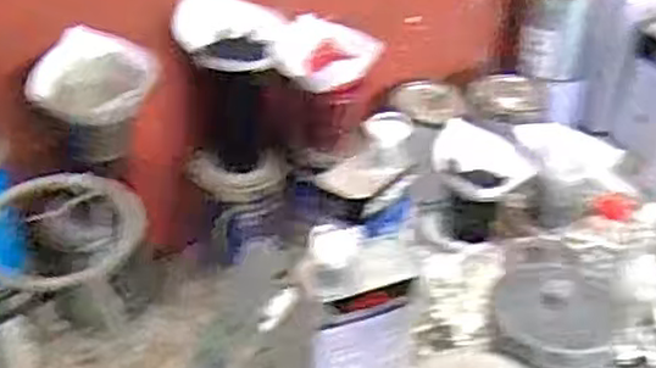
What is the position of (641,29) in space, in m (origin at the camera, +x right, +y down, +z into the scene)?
(0.437, -0.214, 1.166)

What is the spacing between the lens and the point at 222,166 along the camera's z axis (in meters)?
0.971

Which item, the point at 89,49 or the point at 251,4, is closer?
the point at 89,49

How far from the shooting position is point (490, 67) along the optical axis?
1200mm

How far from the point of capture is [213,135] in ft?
3.129

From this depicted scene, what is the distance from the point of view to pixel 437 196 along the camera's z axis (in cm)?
104.2

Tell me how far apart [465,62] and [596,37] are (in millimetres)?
195

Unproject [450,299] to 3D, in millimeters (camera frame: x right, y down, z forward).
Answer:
(143, 134, 985)

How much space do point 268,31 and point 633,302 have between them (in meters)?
0.510

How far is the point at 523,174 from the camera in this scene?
3.362ft

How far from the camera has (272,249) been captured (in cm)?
102.2

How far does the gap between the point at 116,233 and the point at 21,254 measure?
10.9 cm

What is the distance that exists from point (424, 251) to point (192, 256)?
27.9 centimetres

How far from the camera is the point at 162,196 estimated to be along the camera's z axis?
947 millimetres

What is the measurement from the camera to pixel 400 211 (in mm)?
918

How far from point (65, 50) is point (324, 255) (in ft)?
1.047

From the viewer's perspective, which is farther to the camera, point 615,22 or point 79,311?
point 615,22

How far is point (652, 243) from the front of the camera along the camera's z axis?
3.423 ft

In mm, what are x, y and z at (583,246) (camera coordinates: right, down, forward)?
(336, 83, 1110)

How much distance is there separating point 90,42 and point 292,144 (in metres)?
0.273

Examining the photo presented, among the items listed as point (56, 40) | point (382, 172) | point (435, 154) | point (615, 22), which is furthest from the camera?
point (615, 22)

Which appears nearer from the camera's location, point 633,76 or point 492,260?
point 492,260

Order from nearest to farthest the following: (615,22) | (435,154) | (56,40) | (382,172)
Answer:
(56,40) → (382,172) → (435,154) → (615,22)
